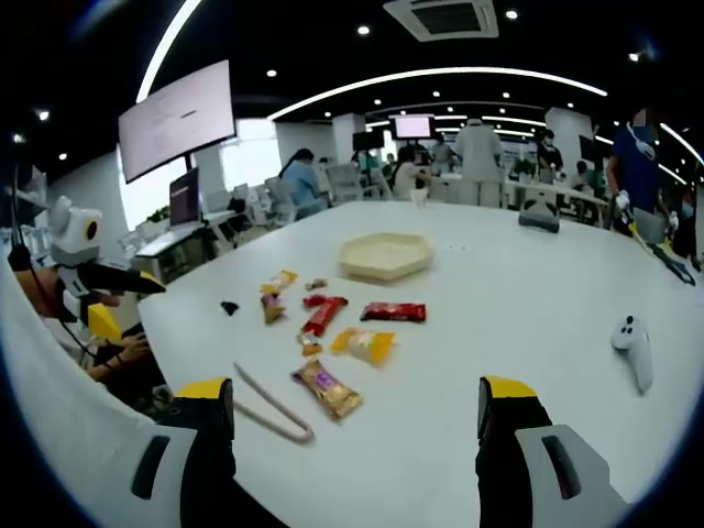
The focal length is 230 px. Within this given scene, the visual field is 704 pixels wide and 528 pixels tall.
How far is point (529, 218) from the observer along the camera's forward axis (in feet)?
2.098

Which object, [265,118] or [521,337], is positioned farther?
[265,118]

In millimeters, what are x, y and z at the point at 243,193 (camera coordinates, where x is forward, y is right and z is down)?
(2500, -1383, -977)

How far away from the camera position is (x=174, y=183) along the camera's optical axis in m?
0.789

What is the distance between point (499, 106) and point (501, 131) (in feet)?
2.366

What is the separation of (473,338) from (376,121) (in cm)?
651.7

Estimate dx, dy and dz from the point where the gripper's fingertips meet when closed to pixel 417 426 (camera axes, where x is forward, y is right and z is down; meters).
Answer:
(0.050, 0.046, 0.088)

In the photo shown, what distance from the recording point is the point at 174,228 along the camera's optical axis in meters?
0.846

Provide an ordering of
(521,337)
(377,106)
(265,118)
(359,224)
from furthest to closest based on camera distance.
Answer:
(377,106)
(265,118)
(359,224)
(521,337)

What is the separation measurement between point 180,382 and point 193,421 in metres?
0.272

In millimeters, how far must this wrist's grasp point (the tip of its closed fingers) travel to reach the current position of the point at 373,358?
135

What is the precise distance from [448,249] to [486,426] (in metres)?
0.524

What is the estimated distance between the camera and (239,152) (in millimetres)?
4225

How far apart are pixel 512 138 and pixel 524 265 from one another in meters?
6.387

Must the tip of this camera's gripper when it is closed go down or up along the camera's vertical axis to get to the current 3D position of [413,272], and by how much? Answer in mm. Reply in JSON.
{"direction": "up", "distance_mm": 56}

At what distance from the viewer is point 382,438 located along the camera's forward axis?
0.565 feet

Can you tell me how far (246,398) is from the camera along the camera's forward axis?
0.219 m

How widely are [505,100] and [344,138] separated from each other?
4282 mm

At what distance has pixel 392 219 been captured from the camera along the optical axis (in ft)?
2.808

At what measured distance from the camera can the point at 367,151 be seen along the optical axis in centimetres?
369.1

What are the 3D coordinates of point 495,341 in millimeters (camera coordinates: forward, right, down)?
(256, 181, 90)

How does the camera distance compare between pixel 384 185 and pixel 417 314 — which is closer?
pixel 417 314

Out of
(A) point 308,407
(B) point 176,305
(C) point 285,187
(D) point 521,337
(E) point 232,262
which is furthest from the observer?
(C) point 285,187

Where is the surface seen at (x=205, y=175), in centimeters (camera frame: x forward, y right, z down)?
(373.1, -310.0, -199.3)

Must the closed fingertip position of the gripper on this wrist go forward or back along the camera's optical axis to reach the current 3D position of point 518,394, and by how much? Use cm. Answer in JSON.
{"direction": "back", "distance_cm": 5.7}

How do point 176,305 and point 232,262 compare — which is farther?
point 232,262

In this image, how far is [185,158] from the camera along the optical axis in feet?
2.369
